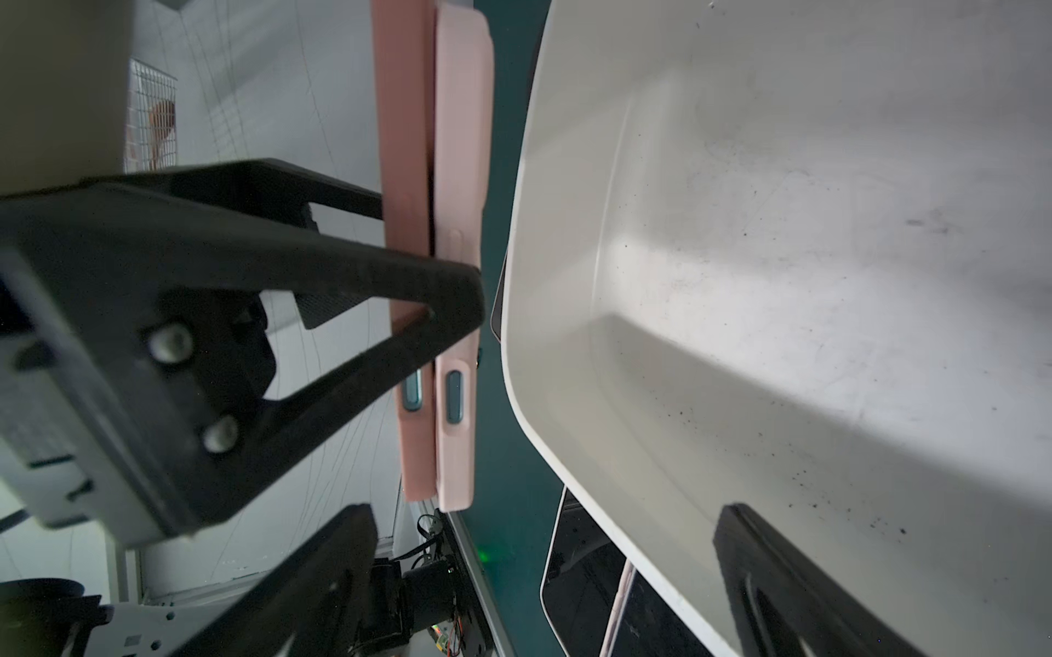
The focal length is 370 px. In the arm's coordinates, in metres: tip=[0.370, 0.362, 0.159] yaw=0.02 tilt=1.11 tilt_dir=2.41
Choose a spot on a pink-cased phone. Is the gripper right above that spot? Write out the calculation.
Pink-cased phone: at (462, 33)
Where the gripper would land: (783, 474)
Offset right in the picture ≈ 0.019 m, after correcting for the viewing angle (in raw pixels, the point is left of the landing spot)
Offset up in the picture ≈ 0.106 m
Picture right, in the arm's axes = (cos(yaw), sin(yaw)) = (cos(0.02), sin(0.02)) = (1.000, 0.020)
Picture up, in the arm's axes = (-sin(yaw), cos(yaw)) = (-0.020, 1.000)
Move = offset right · picture right + offset up · picture up = 0.019 · (1.000, 0.020) + 0.106 · (-0.020, 1.000) = (0.017, 0.106) m
Target = tip + move = (0.370, 0.362) + (0.017, 0.106) = (0.387, 0.468) m
Length of the move = √(0.017² + 0.106²) = 0.107 m
Lined up (within 0.02 m)? 0.107 ≥ 0.02, so no
